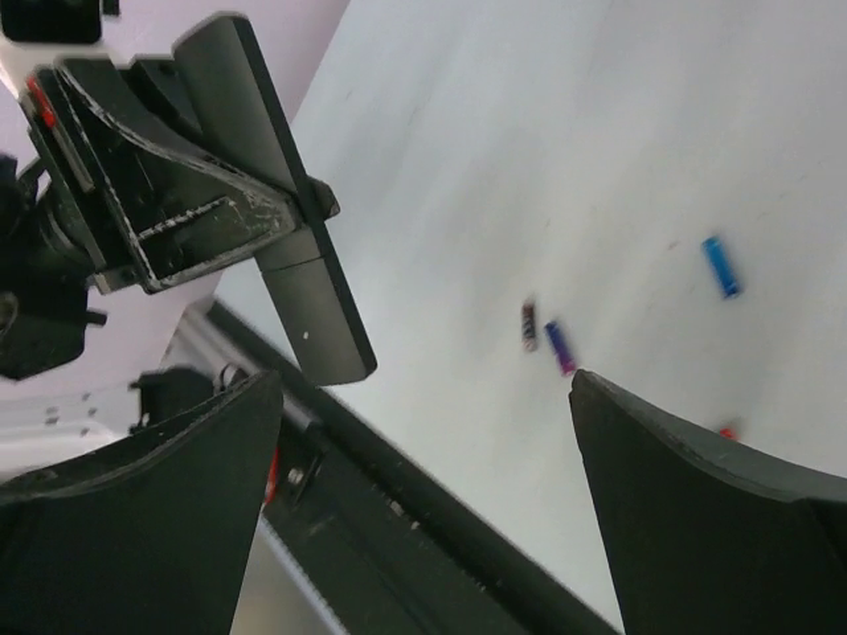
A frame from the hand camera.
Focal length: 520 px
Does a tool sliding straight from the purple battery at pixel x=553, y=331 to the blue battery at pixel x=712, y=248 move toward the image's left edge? No
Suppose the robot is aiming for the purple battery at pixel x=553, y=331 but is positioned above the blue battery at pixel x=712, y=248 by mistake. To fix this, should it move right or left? Left
